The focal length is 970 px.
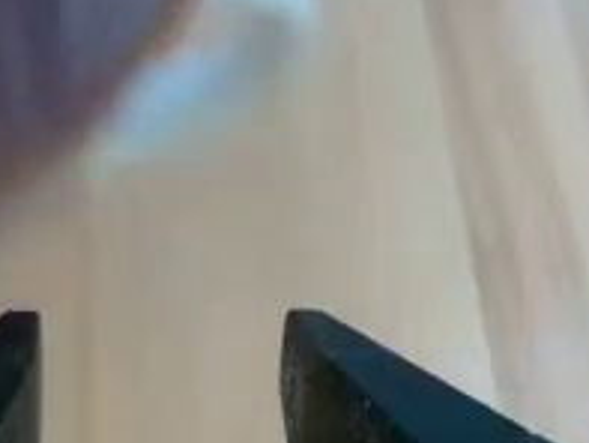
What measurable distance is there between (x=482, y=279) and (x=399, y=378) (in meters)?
0.154

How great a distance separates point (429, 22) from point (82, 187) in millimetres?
111

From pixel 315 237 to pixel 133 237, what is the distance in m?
0.044

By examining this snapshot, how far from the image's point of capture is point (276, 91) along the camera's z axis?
23.2 cm

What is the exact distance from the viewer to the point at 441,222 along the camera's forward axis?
0.242 meters

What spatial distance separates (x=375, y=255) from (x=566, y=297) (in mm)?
53

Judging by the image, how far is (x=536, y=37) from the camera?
0.282 m

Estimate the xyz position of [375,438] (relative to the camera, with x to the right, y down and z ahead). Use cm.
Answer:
(0.6, 1.8, 8.4)

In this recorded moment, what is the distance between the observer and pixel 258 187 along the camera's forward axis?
22.1cm

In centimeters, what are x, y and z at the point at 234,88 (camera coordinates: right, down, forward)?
(-1.4, -3.1, 22.7)

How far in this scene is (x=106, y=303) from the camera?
0.193m

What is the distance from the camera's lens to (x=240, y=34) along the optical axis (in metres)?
0.233

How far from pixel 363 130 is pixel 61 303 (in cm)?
8.9

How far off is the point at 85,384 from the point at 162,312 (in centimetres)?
2.3

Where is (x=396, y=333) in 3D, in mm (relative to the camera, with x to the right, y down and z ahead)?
(21, 24, 225)

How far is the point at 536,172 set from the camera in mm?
264

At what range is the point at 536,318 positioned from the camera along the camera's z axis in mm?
246

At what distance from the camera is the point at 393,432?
0.081 m
